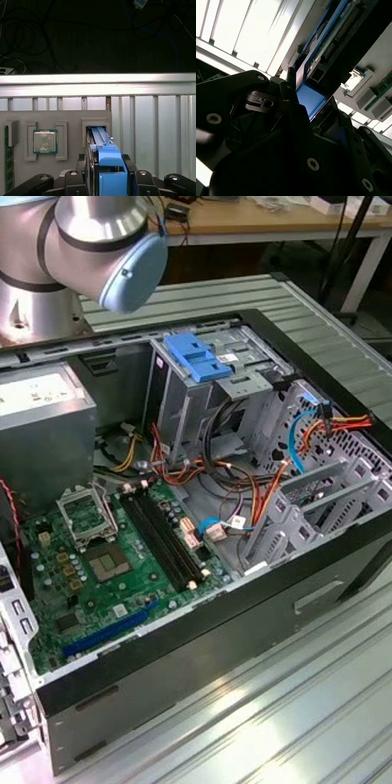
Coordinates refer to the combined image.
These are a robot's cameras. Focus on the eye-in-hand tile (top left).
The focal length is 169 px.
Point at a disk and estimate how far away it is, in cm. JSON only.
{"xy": [105, 148], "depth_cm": 13.9}
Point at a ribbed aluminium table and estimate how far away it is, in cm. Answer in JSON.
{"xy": [171, 132], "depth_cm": 28.5}
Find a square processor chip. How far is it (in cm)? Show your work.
Position in the image: (45, 142)
Endpoints: (33, 141), (57, 141)
Apparent size = 57 - 33 = 24 px
Real size: about 3.6 cm
Depth = focal length * real size / apparent size = 169 * 3.6 / 24 = 25.3 cm
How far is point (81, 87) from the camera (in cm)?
27.7
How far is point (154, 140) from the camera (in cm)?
28.3
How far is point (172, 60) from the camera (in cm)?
113.4
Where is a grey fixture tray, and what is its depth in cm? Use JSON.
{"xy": [1, 119], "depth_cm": 26.2}
